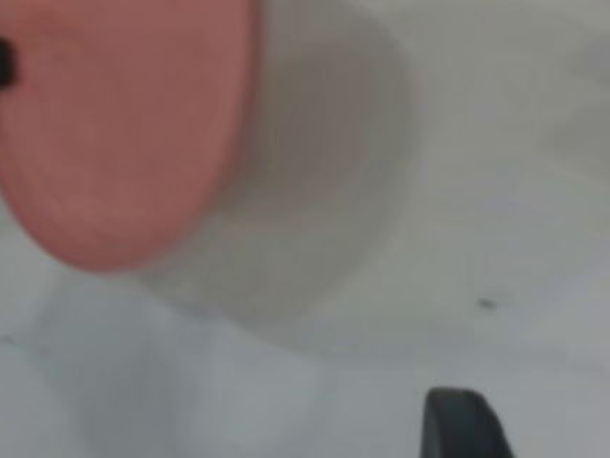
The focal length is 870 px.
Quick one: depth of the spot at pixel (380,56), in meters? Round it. About 0.43 m from the camera.
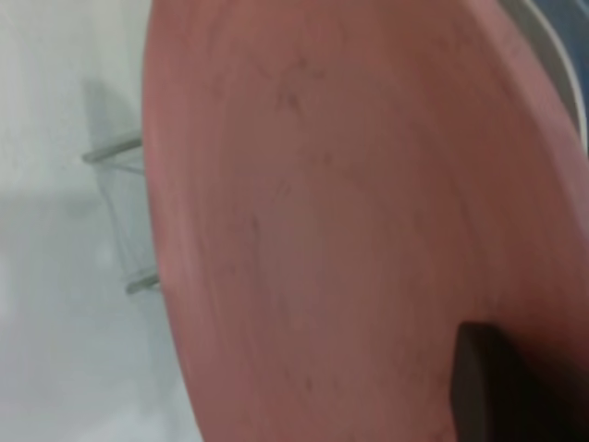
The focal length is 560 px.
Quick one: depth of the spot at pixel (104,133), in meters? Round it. About 0.34 m from the camera.
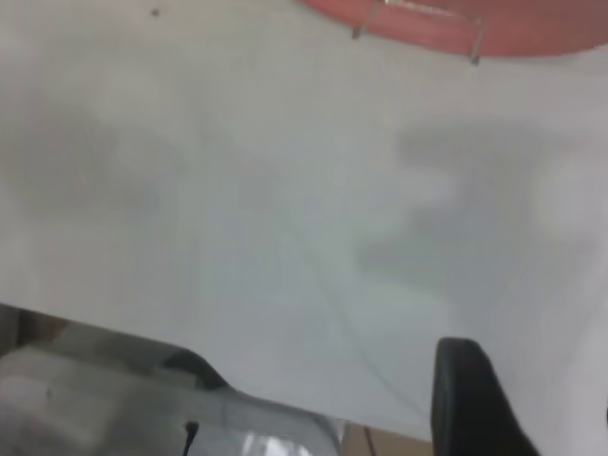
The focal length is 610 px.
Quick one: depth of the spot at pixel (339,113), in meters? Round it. About 0.44 m from the camera.
